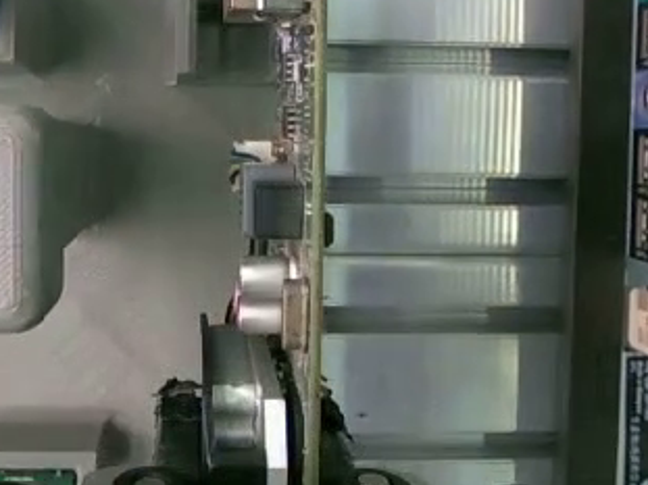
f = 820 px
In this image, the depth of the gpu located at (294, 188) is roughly 0.130 metres.
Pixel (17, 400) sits 0.236 metres from the camera.
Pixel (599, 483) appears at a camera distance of 0.259 metres.
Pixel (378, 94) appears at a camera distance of 0.250 metres.
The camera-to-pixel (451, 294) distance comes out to 0.261 metres.
